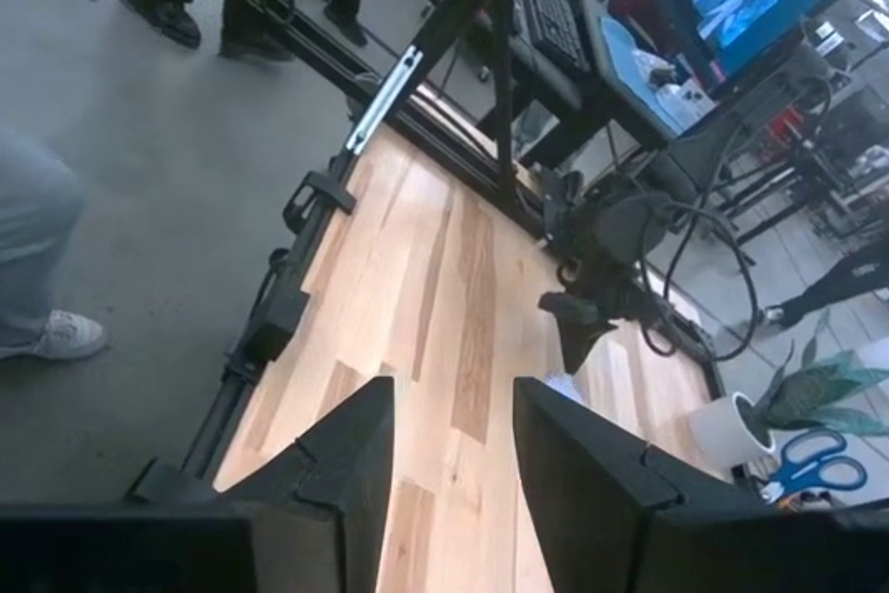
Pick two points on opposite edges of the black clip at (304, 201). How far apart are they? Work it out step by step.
Physical size ≈ 7.5 cm
Endpoints: (284, 210), (343, 187)
Apparent size = √((343 - 284)² + (210 - 187)²) = 63 px
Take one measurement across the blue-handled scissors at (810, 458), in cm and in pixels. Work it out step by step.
Physical size ≈ 6.5 cm
Endpoints: (807, 434), (815, 487)
Apparent size = √((815 - 807)² + (487 - 434)²) = 54 px
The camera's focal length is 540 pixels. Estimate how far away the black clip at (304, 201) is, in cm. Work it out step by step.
Distance = focal length · physical size / apparent size = 540 · 7.5 / 63 = 64.3 cm
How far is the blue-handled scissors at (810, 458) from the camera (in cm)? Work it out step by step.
Distance = focal length · physical size / apparent size = 540 · 6.5 / 54 = 65.0 cm
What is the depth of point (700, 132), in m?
0.592
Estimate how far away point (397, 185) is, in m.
0.687
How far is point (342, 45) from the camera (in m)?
0.743
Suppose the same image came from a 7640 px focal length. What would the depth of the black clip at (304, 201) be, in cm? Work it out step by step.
Distance = focal length · physical size / apparent size = 7640 · 7.5 / 63 = 909.5 cm
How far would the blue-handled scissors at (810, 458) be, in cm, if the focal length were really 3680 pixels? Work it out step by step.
Distance = focal length · physical size / apparent size = 3680 · 6.5 / 54 = 443.0 cm
